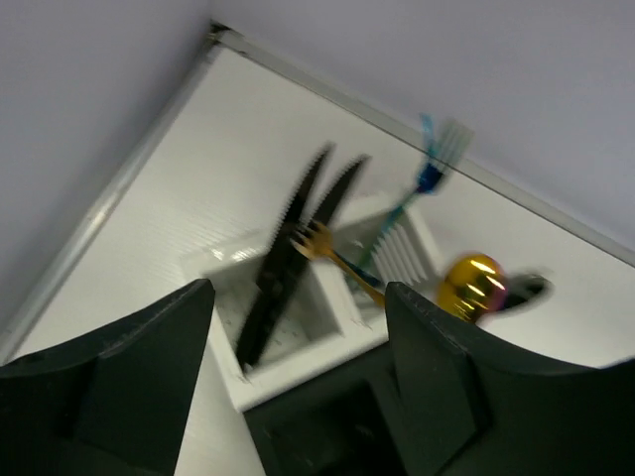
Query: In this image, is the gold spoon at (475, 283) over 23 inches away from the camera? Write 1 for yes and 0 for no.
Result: 0
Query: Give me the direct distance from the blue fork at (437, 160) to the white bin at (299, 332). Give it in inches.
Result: 8
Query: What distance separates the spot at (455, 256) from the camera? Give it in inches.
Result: 18
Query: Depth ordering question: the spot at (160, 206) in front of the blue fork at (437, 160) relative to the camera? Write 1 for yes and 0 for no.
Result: 0
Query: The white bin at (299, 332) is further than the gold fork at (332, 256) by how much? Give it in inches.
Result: 4
